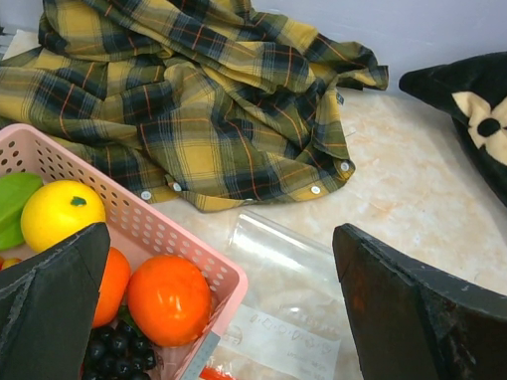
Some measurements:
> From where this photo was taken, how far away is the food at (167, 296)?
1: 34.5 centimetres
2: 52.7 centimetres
1
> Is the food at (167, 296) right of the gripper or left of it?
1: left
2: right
1
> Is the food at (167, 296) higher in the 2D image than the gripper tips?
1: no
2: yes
1
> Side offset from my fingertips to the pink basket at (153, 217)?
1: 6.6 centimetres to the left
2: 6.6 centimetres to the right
1
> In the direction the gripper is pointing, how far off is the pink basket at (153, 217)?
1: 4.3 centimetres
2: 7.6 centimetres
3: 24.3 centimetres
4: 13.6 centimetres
4
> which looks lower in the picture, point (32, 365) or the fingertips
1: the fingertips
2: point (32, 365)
2
